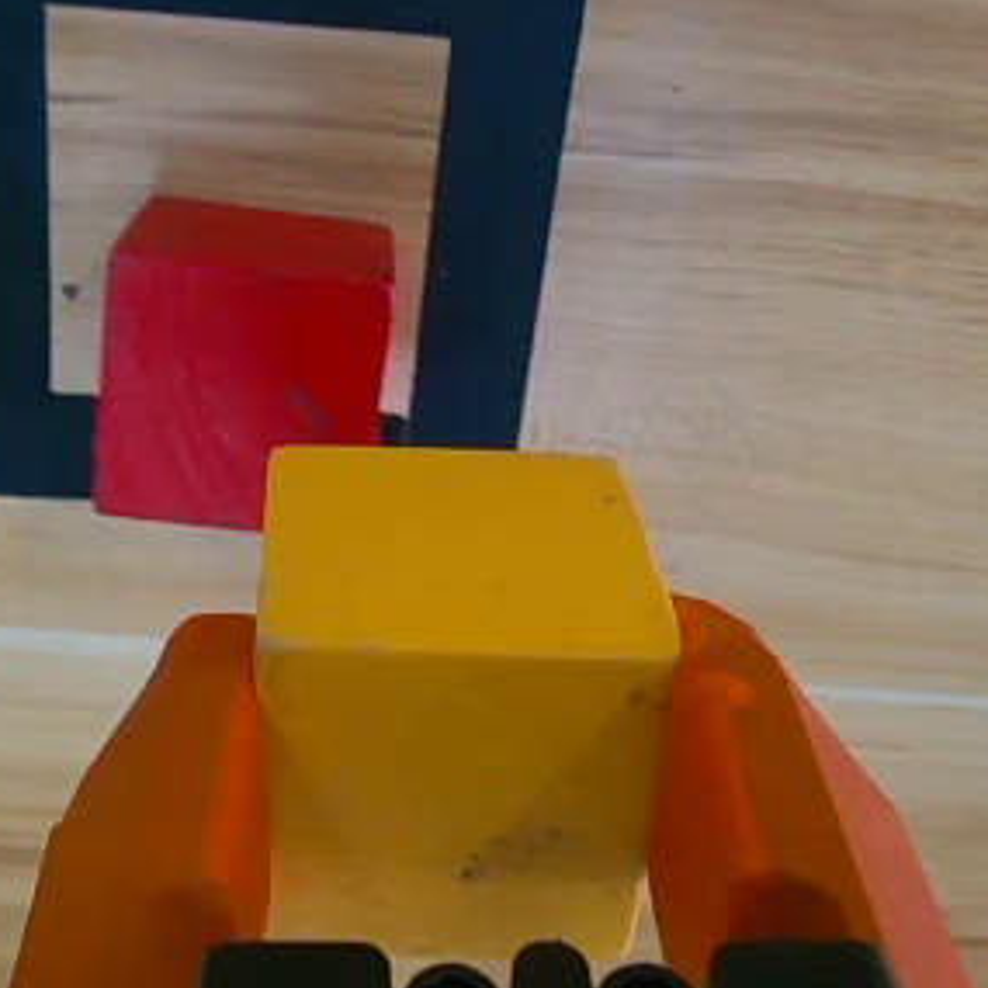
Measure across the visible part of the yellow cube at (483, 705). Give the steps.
Actual size ≈ 3.7 cm
Opposite edges: (261, 705), (663, 705)
Size in the image = 663 - 261 = 402 px
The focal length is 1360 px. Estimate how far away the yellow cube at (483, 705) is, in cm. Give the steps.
Distance from the camera = focal length * actual size / size in the image = 1360 * 3.7 / 402 = 12.5 cm
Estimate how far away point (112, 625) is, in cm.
25.4
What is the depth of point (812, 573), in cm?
25.3
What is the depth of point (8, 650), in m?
0.256
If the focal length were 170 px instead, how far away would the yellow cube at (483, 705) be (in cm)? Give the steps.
Distance from the camera = focal length * actual size / size in the image = 170 * 3.7 / 402 = 1.6 cm
